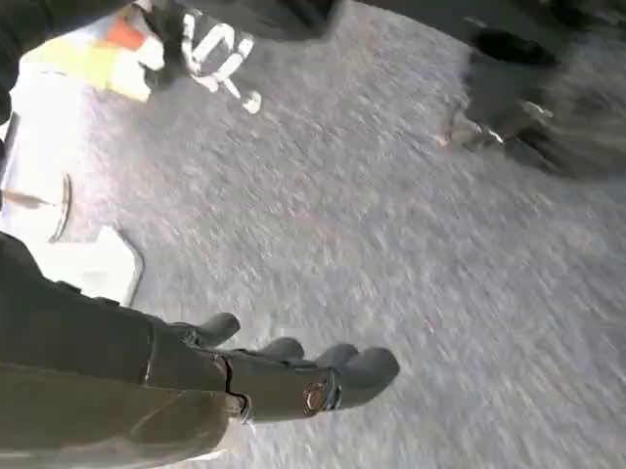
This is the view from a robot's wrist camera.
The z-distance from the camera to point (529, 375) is 572 mm.
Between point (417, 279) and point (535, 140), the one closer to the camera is point (535, 140).
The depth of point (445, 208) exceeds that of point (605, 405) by 174 mm.
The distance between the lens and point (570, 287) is 559 mm.
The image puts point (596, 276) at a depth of 544 mm.
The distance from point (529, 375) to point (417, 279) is 207 mm.
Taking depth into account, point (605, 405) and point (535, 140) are 348 mm apart.
